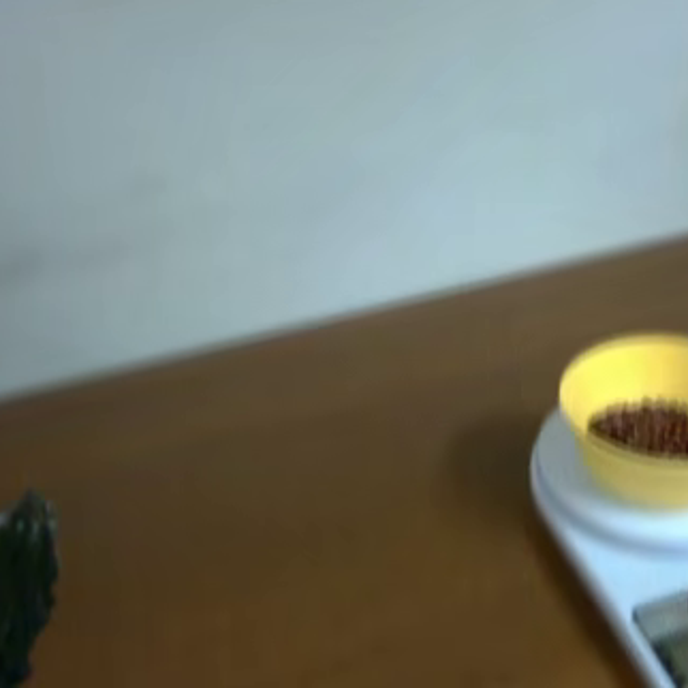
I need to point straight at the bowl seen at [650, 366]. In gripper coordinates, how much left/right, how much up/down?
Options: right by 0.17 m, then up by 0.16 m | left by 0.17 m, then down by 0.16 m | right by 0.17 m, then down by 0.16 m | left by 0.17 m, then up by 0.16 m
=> right by 0.17 m, then down by 0.16 m
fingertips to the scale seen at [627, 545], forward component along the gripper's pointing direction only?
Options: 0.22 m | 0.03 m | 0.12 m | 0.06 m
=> 0.22 m
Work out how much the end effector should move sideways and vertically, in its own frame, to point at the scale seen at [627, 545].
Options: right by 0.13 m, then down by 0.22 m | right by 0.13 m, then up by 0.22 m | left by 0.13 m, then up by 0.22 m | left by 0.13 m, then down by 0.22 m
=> right by 0.13 m, then down by 0.22 m
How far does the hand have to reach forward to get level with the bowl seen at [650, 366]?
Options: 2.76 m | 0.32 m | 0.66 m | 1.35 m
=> 0.32 m
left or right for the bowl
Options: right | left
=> right
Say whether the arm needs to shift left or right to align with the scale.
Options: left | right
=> right
